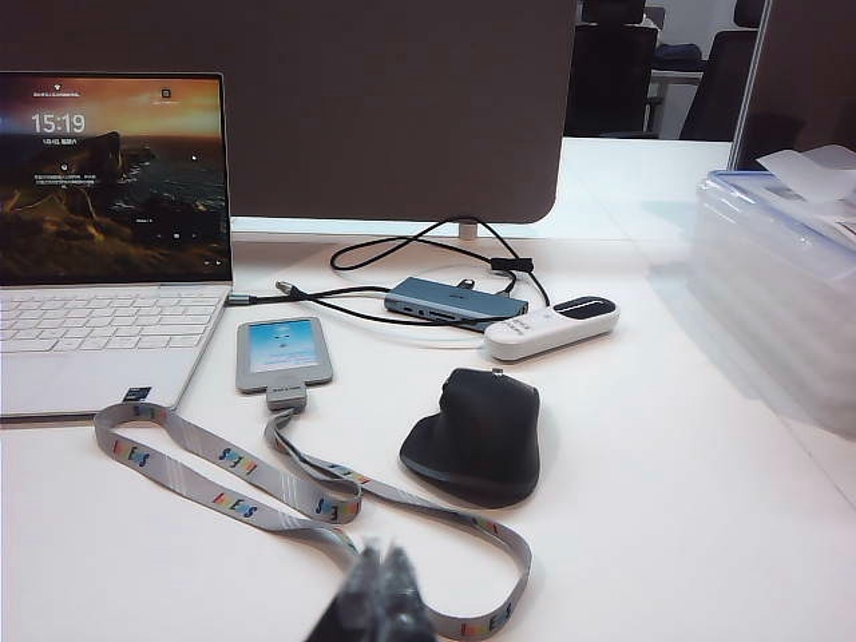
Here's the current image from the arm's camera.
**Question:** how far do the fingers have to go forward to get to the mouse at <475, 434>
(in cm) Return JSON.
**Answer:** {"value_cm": 19.6}

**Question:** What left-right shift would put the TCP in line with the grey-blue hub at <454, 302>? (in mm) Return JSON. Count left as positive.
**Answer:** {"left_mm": -17}

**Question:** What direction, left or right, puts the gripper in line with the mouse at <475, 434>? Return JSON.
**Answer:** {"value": "right"}

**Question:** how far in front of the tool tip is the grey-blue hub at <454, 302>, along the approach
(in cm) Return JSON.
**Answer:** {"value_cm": 40.3}

